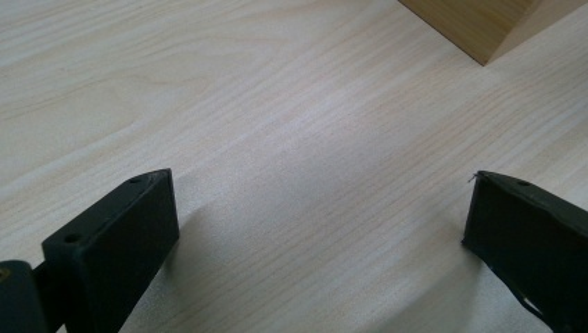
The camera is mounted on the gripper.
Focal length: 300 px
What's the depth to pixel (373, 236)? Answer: around 3.9 inches
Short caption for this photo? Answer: Open gripper above a pale wood-grain surface
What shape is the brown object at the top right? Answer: It looks boxy, with flat sides and a sharp corner.
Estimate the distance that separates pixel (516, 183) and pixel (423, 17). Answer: around 4.0 inches
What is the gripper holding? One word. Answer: Nothing
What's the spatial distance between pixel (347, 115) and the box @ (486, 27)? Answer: around 2.7 inches
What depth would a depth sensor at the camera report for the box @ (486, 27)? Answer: around 4.8 inches
